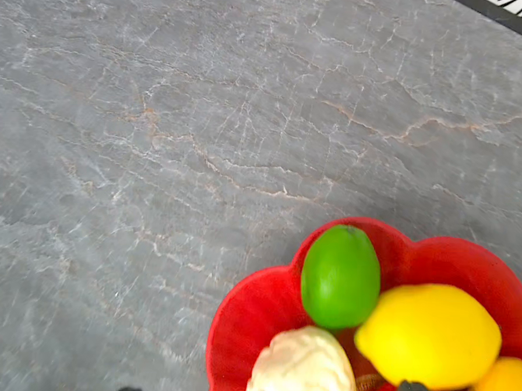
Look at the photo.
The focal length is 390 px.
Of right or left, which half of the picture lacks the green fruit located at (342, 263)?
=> left
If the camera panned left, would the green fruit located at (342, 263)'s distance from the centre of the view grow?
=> yes
